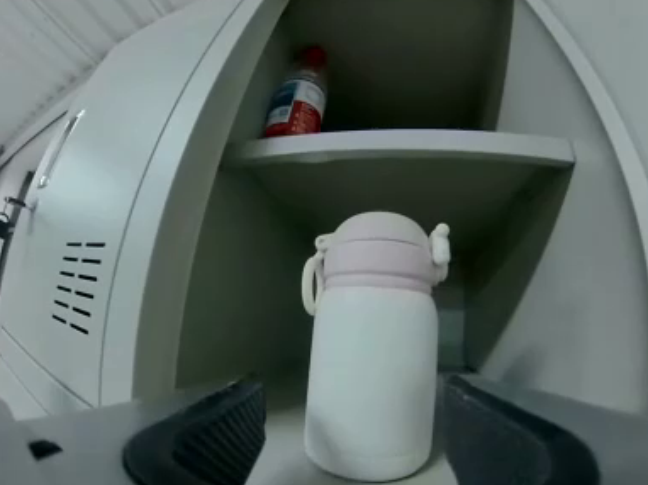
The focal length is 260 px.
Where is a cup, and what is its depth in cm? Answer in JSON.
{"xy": [374, 334], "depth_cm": 11.6}
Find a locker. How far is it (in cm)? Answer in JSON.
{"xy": [560, 267], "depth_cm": 17.3}
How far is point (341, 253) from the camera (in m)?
0.133
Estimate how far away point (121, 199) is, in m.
0.133
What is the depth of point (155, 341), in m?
0.114
